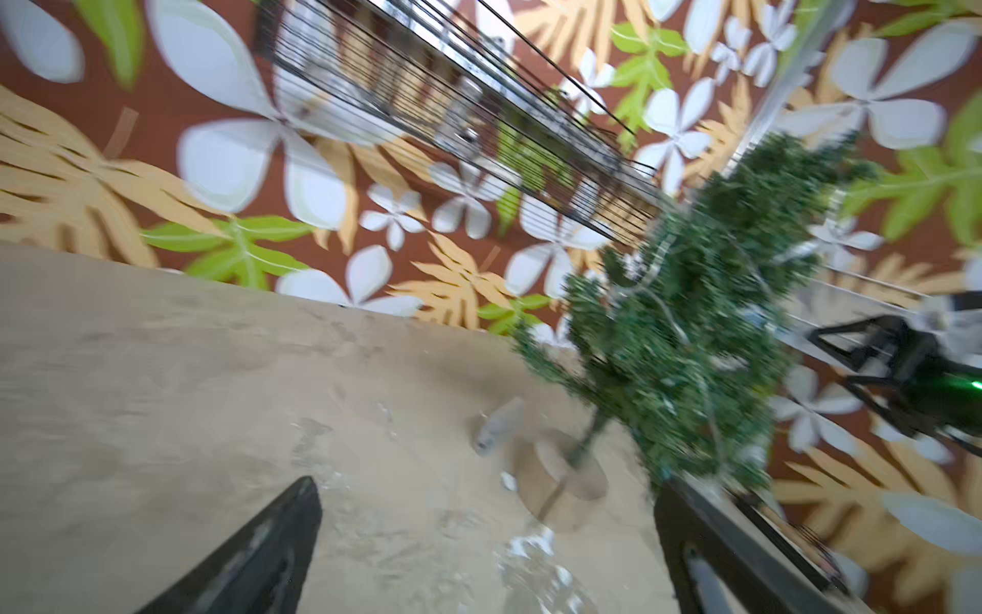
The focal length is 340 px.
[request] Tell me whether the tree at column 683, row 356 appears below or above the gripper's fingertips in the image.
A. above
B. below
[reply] A. above
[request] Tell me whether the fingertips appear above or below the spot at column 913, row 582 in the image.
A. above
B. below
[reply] A. above
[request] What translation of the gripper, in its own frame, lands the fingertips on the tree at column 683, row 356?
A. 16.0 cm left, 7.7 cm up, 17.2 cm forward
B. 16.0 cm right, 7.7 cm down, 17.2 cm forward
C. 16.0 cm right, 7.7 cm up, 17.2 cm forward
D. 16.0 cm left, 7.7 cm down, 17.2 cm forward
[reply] B. 16.0 cm right, 7.7 cm down, 17.2 cm forward
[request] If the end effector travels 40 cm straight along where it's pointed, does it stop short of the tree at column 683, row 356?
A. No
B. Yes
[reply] A. No
